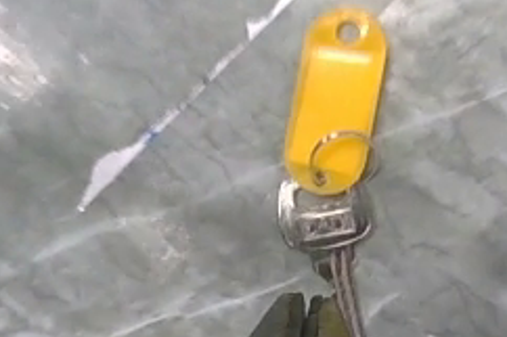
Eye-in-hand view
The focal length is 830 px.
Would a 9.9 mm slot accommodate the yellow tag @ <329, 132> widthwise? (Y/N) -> N
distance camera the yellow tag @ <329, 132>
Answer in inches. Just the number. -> 8.4
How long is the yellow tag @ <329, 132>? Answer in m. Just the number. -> 0.049
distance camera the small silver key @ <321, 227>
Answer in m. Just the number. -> 0.221
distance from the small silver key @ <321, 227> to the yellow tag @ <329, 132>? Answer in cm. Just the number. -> 2.6
